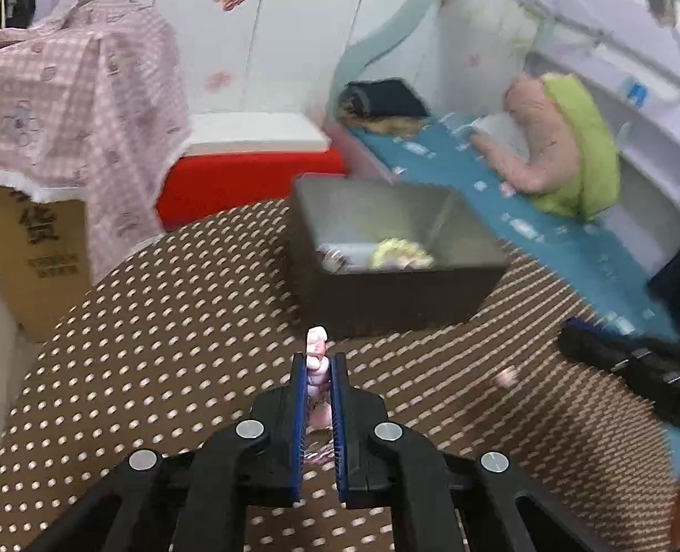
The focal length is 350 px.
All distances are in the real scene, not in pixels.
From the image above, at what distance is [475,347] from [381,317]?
0.298 ft

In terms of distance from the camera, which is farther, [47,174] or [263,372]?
[47,174]

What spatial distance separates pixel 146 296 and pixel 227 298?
59 mm

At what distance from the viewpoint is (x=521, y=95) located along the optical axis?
48.49 inches

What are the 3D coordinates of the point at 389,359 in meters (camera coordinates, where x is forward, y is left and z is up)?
(0.230, -0.034, -0.057)

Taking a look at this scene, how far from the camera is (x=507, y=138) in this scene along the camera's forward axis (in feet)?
4.336

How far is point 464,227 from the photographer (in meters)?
0.277

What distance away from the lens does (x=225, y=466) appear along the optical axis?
65mm

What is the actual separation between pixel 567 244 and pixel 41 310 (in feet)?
5.757

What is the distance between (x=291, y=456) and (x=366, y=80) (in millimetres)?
1599

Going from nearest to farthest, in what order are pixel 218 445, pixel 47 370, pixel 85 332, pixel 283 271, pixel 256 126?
1. pixel 218 445
2. pixel 47 370
3. pixel 85 332
4. pixel 283 271
5. pixel 256 126

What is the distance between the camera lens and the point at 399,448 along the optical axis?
0.073 m

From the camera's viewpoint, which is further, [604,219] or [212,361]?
[604,219]

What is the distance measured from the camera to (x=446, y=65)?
145.7 cm

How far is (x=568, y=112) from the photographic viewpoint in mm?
1100

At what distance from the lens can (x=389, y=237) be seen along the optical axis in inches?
12.08

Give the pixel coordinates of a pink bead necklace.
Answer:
[317, 344]

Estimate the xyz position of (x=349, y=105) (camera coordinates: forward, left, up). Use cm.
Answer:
(128.6, -4.4, 68.9)
